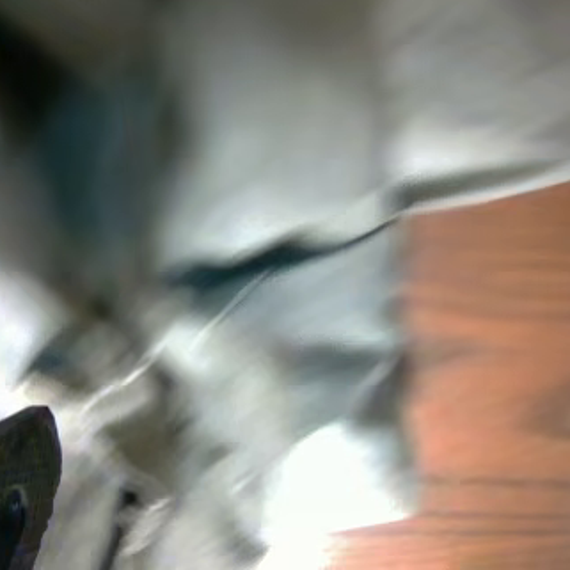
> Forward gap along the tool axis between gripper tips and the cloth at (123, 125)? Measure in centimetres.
The cloth at (123, 125): 10.9cm.
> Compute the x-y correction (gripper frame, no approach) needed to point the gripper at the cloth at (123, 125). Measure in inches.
The gripper should go 2.7in left and 1.2in up.
